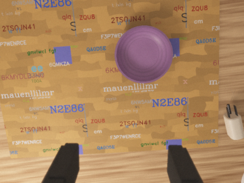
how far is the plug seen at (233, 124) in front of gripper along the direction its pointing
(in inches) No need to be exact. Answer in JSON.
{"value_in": 9}
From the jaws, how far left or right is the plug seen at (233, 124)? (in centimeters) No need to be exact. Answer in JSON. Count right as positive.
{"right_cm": 18}
